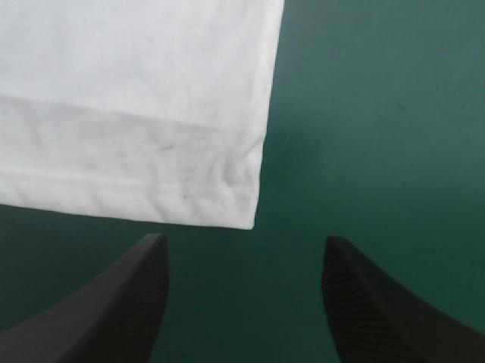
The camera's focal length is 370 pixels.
**Question:** is the white cloth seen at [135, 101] left of the jaws
Return a boolean.
**Answer:** true

